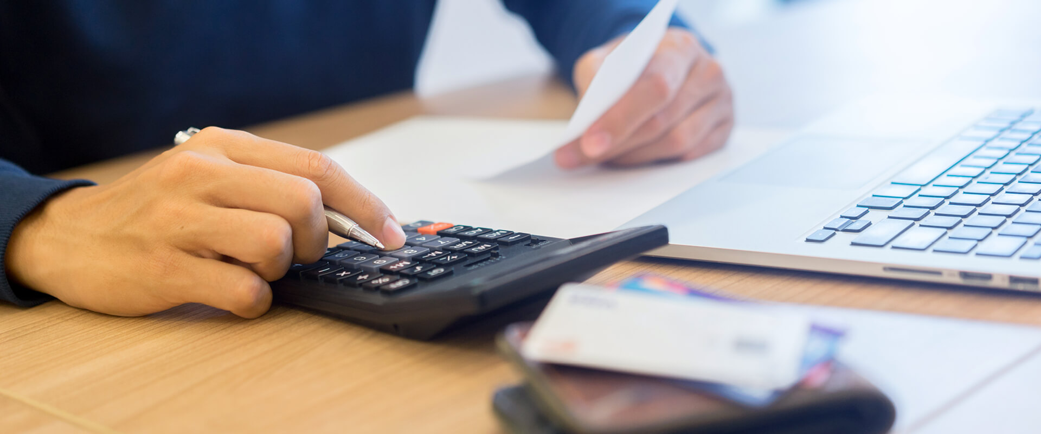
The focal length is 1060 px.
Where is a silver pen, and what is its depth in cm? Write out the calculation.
Position in the image: (332, 215)
Endpoints: (178, 131), (382, 248)
Size in the image = sqrt((382 - 178)^2 + (248 - 131)^2) = 235 px
True size: about 10.4 cm
Distance = focal length * true size / size in the image = 1060 * 10.4 / 235 = 46.9 cm
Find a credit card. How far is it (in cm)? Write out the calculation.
Position in the image: (669, 336)
Endpoints: (536, 324), (803, 351)
Size in the image = sqrt((803 - 536)^2 + (351 - 324)^2) = 268 px
True size: about 8.1 cm
Distance = focal length * true size / size in the image = 1060 * 8.1 / 268 = 32.0 cm
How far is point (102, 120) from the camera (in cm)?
82.7
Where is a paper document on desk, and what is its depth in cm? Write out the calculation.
Position in the image: (528, 189)
Endpoints: (325, 151), (778, 141)
Size in the image = sqrt((778 - 325)^2 + (151 - 141)^2) = 453 px
True size: about 26.7 cm
Distance = focal length * true size / size in the image = 1060 * 26.7 / 453 = 62.5 cm
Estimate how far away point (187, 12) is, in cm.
86.1
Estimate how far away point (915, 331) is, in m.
0.390
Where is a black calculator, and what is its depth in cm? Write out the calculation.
Position in the image: (450, 274)
Endpoints: (275, 299), (665, 242)
Size in the image = sqrt((665 - 275)^2 + (299 - 242)^2) = 394 px
True size: about 15.9 cm
Distance = focal length * true size / size in the image = 1060 * 15.9 / 394 = 42.8 cm
